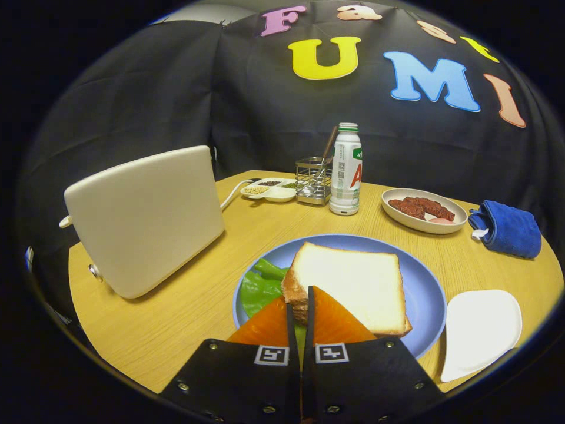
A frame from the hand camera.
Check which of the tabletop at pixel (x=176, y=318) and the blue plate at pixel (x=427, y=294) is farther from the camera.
the tabletop
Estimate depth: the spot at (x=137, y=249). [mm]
~160 mm
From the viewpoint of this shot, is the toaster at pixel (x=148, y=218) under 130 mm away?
no
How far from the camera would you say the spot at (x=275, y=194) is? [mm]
~466 mm
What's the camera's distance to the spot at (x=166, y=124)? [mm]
~688 mm
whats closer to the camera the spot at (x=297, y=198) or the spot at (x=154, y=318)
the spot at (x=154, y=318)
